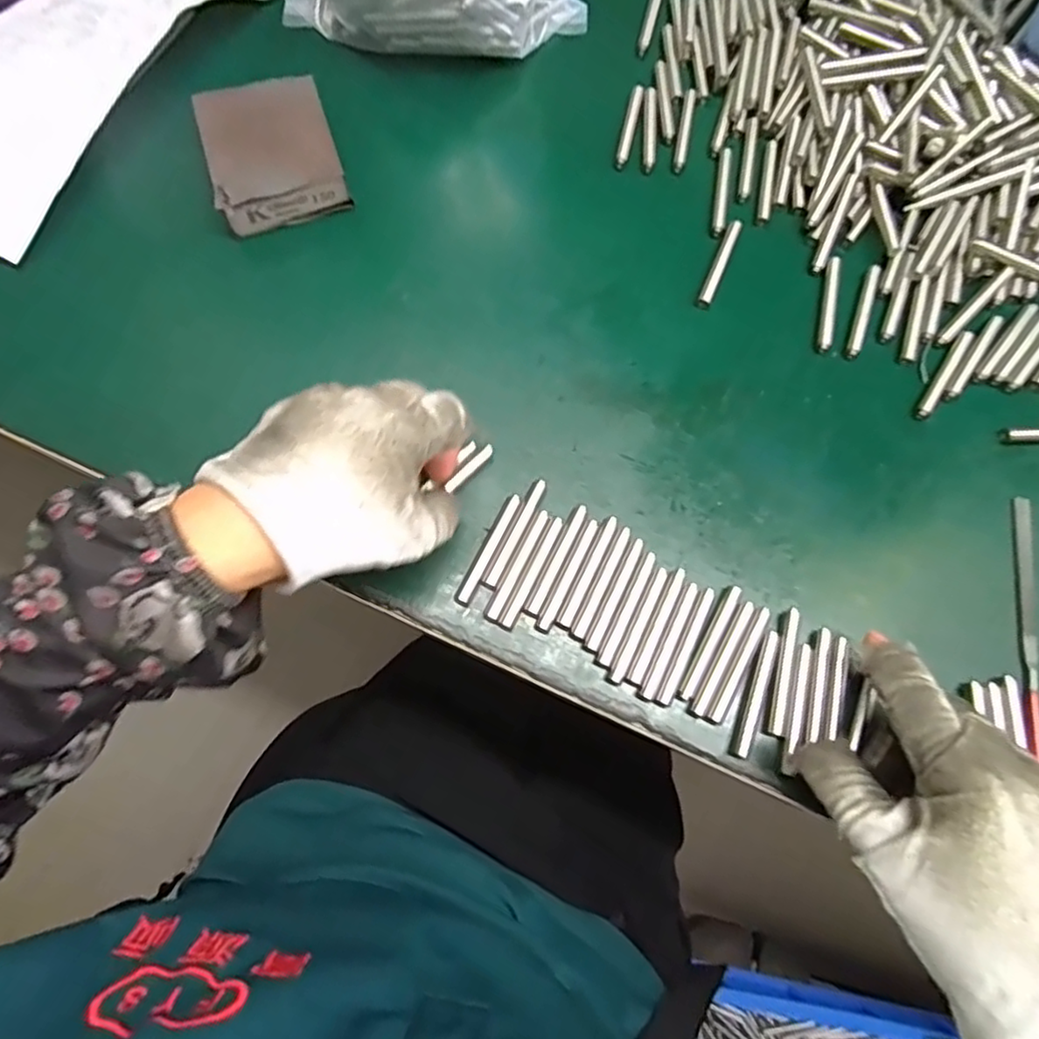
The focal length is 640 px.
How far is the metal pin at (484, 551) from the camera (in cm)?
31.0
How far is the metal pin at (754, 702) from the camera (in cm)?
29.1
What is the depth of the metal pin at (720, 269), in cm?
35.9
